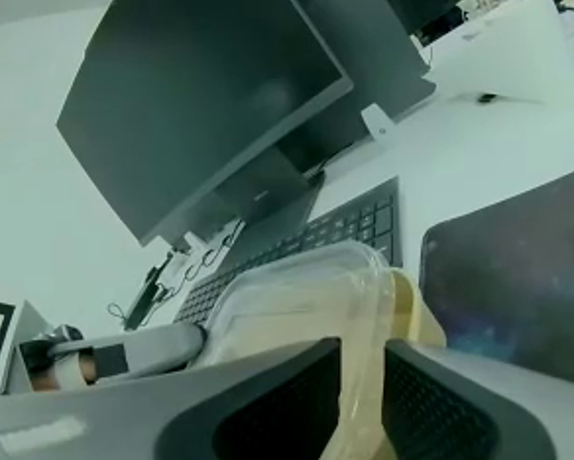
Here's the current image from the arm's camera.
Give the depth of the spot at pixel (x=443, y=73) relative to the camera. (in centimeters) 34.8
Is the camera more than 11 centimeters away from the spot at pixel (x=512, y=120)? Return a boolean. true
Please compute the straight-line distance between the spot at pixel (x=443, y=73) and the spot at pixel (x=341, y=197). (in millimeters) 236
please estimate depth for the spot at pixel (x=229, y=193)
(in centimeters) 56.0
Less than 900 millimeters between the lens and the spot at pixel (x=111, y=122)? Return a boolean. true
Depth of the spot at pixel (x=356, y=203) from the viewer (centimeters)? 31.5
